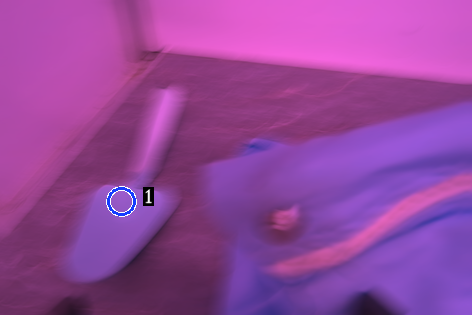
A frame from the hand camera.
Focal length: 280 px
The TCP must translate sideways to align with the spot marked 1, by 3 inches to the left.
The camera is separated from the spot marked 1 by 9 inches.
